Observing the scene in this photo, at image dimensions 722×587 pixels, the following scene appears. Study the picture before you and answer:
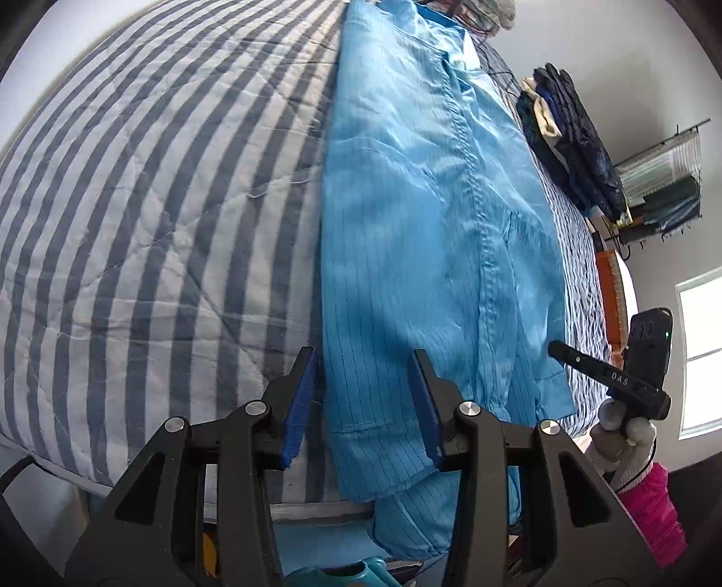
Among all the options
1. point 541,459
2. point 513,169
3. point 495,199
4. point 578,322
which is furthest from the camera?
point 578,322

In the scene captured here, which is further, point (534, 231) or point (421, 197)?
point (534, 231)

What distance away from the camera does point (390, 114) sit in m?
0.191

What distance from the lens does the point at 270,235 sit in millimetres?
135

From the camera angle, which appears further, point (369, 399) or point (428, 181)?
point (428, 181)

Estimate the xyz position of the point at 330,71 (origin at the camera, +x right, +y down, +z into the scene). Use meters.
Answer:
(-0.028, -0.189, 0.189)

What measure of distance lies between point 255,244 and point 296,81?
0.457 ft

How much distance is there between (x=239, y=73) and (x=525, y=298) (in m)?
0.305

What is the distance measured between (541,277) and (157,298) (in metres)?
0.323

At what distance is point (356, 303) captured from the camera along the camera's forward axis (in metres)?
0.138

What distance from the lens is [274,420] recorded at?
7.4 centimetres

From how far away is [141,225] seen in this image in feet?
0.332

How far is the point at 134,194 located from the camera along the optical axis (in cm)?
10.0

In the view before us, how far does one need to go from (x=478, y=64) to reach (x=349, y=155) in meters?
0.472

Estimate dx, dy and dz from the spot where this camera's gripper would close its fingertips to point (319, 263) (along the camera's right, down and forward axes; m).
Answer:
(-0.022, -0.047, 0.013)

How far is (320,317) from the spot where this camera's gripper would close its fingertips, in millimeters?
29

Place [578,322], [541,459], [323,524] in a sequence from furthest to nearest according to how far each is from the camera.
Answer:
[578,322] → [323,524] → [541,459]

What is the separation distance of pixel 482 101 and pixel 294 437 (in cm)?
45.2

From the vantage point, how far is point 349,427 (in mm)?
121

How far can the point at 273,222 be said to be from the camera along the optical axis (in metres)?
0.137

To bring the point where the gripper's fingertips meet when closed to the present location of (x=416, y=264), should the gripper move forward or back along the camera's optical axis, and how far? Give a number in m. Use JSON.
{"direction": "forward", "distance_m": 0.027}

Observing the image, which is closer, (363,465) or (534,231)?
(363,465)

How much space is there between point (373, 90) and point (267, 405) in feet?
0.769

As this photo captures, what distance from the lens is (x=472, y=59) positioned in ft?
1.202

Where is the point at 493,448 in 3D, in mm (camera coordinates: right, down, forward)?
(36, 44, 60)

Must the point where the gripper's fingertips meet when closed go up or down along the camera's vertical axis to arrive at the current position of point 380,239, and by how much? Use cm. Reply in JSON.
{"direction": "up", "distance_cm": 6.1}

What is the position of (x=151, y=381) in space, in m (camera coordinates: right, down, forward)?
(-0.090, 0.040, 0.089)
